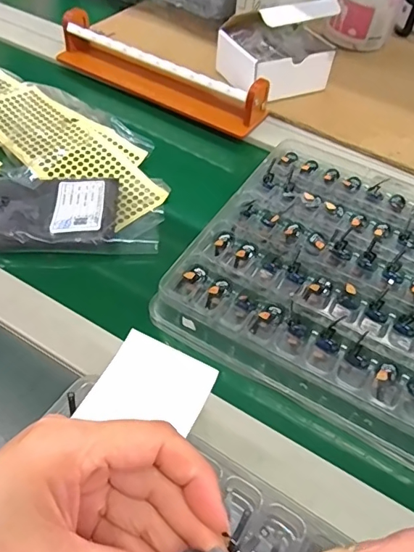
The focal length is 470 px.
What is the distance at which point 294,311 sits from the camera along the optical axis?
37.8cm

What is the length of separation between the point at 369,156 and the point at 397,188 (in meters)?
0.08

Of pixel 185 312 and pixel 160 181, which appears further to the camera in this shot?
pixel 160 181

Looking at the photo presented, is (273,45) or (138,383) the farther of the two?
(273,45)

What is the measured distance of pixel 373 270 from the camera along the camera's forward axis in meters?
0.41

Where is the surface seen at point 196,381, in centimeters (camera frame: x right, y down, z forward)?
(-0.6, 6.0, 26.9)

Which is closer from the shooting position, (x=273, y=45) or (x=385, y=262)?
(x=385, y=262)

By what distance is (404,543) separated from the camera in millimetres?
164

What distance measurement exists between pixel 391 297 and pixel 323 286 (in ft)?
0.19

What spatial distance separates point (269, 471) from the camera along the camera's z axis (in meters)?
0.31

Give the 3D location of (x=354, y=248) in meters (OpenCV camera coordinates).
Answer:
(0.135, -0.025, 0.426)

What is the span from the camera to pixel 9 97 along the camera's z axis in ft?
1.77

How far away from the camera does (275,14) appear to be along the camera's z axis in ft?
1.73

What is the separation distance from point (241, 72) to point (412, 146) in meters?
0.24

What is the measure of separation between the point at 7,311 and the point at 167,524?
0.27m

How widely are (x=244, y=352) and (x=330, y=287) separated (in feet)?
0.32

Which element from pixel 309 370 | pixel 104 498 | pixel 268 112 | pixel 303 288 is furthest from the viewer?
pixel 268 112

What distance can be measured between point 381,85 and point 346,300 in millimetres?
406

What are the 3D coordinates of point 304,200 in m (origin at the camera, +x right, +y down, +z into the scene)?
(0.096, -0.075, 0.464)

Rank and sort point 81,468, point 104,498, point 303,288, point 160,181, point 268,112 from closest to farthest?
point 81,468
point 104,498
point 303,288
point 160,181
point 268,112

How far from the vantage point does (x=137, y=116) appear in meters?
0.65

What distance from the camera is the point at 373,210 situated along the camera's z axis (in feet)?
1.52

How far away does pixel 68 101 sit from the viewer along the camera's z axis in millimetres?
532
